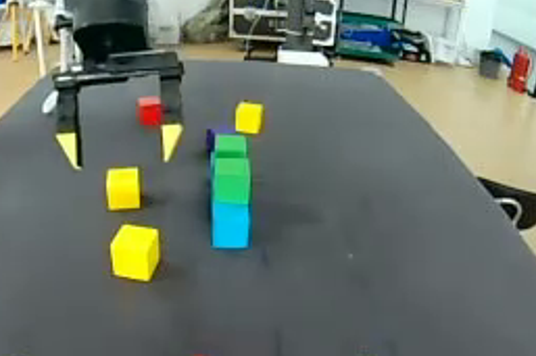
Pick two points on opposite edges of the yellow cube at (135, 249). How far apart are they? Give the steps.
Physical span ~ 4.3 cm
Edge pixels: (135, 225), (135, 280)
Apparent span = 280 - 225 = 55 px
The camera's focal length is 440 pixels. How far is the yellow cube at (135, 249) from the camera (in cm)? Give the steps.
Distance from the camera = focal length * physical span / apparent span = 440 * 4.3 / 55 = 34.4 cm
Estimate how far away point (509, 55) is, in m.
3.919
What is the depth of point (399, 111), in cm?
67.2
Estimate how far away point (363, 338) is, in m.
0.297
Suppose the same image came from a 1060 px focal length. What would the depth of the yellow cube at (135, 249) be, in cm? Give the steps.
Distance from the camera = focal length * physical span / apparent span = 1060 * 4.3 / 55 = 82.9 cm
